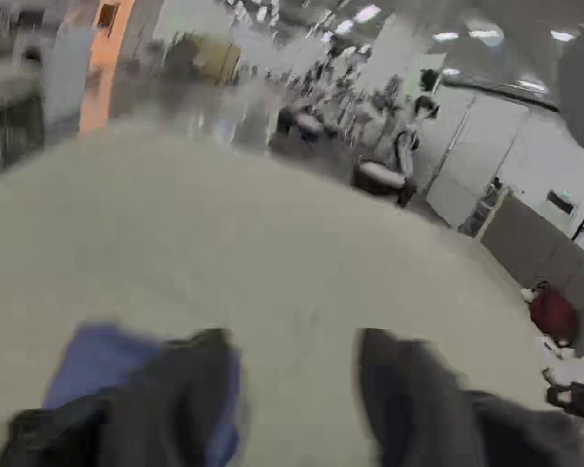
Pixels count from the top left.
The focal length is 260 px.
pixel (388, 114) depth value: 2289 mm
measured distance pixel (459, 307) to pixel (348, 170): 3026 mm
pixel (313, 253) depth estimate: 637 mm
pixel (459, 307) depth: 672 mm
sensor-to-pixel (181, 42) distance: 4928 mm
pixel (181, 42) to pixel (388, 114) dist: 5667 mm
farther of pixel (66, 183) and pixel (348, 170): pixel (348, 170)
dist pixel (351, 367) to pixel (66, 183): 715 mm
